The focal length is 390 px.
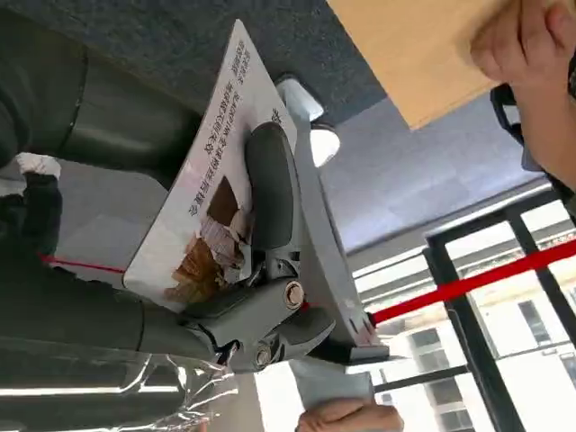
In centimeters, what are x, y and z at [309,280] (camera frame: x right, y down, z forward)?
(5.9, 18.5, 112.6)

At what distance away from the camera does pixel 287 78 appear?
52.63 inches

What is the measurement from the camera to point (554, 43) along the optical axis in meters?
0.429

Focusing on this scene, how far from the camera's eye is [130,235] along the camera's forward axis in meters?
1.877

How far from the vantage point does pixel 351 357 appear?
0.957 meters

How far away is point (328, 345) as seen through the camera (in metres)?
1.028

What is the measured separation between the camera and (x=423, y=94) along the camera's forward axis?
534 mm

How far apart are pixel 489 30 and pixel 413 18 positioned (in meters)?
0.099

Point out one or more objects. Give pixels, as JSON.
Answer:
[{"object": "card", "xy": [211, 193]}]

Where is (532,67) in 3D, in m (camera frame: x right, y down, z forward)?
(0.272, -0.166, 0.448)

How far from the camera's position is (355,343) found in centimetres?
102.1

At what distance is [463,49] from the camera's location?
477 mm
